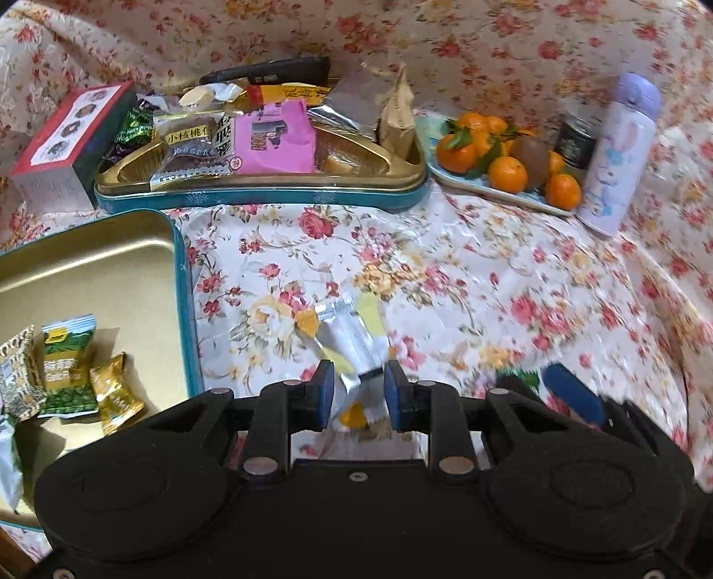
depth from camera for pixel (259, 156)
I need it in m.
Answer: Roughly 0.237 m.
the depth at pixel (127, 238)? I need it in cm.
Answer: Roughly 20.7 cm.
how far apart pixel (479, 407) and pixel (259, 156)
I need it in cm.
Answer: It's about 23.2 cm.
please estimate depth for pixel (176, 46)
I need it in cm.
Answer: Close to 26.9 cm.
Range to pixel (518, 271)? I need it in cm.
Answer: It's 25.8 cm away.
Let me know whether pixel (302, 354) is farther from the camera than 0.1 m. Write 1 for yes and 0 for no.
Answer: 1
